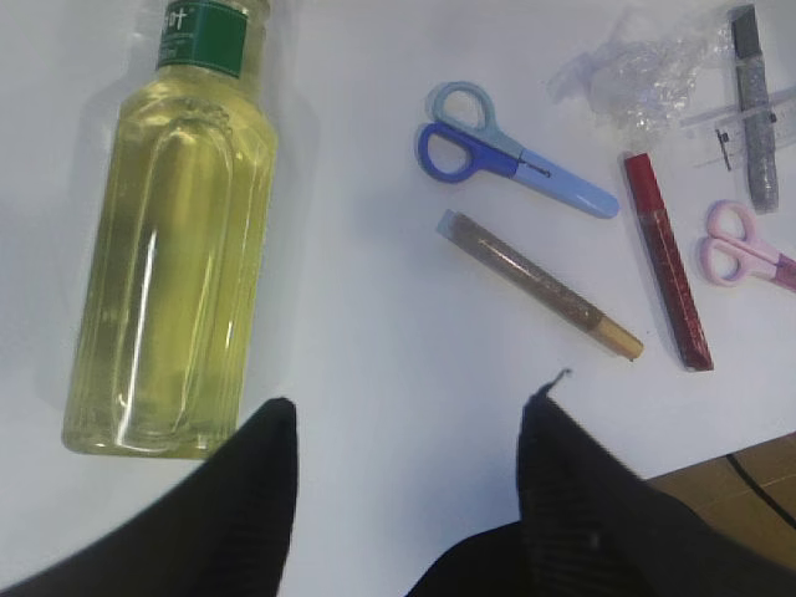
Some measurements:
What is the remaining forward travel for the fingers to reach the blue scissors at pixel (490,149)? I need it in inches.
Approximately 8.9 in.
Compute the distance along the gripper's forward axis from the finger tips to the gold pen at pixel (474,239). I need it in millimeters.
Approximately 199 mm.
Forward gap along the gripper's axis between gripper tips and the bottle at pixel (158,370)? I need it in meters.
I'd say 0.093 m.
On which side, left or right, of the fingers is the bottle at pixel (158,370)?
Left, as far as I can tell.
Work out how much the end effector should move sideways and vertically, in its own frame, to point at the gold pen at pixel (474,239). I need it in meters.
To line the gripper up with the gold pen at pixel (474,239) in its own frame, it should move 0.035 m right and 0.021 m down.
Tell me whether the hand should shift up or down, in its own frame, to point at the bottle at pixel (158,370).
To aim directly at the bottle at pixel (158,370), the end effector must shift, in its own frame, down.
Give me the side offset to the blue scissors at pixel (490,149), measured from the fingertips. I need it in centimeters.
Maybe 4.5 cm right.
